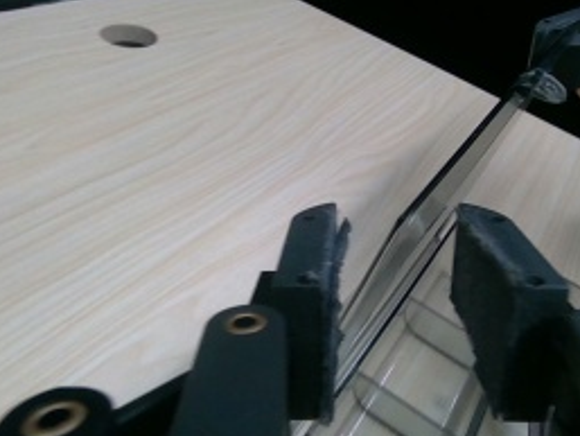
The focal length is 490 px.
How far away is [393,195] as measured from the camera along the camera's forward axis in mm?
373

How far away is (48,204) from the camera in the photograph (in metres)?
0.312

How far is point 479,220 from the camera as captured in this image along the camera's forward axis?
0.089 meters

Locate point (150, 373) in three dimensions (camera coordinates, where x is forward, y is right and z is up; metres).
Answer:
(0.244, -0.065, -0.074)

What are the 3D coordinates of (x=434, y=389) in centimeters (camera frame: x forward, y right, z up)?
(25.7, 7.8, -9.3)

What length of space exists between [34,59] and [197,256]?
0.247 meters

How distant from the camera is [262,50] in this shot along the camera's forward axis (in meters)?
0.506

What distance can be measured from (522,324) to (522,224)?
341 millimetres

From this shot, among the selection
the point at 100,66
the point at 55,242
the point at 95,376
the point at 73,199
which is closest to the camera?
the point at 95,376

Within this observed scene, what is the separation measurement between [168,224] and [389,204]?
158mm

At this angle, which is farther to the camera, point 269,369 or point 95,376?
point 95,376

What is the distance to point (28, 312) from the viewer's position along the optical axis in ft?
0.847

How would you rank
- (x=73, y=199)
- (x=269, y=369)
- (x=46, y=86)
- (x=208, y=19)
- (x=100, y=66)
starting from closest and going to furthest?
(x=269, y=369)
(x=73, y=199)
(x=46, y=86)
(x=100, y=66)
(x=208, y=19)

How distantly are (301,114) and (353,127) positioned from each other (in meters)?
0.047

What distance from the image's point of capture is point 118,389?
0.774 ft

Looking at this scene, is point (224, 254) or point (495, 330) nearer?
point (495, 330)

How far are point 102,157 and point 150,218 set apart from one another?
6.6 centimetres

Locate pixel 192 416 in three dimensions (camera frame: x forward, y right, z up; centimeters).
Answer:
(5.6, -1.1, -2.2)

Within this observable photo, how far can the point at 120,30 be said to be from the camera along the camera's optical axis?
1.595ft

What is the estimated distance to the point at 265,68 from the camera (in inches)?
18.95

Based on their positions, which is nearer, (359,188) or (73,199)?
(73,199)

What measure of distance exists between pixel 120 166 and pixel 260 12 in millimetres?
317

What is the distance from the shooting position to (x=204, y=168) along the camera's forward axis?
0.360 m
